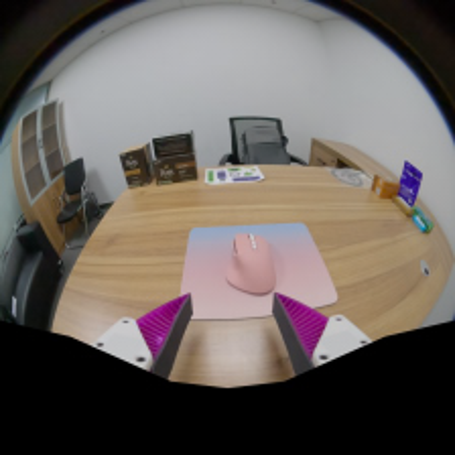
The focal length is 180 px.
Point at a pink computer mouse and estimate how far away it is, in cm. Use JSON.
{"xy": [252, 269], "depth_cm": 26.1}
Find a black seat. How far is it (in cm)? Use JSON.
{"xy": [252, 139], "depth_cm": 116.0}
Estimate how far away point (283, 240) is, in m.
0.353
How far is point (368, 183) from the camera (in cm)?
58.3
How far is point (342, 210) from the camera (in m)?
0.433
